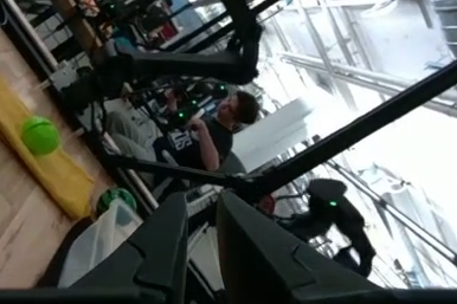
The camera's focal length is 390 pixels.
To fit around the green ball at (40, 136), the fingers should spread 54 mm.
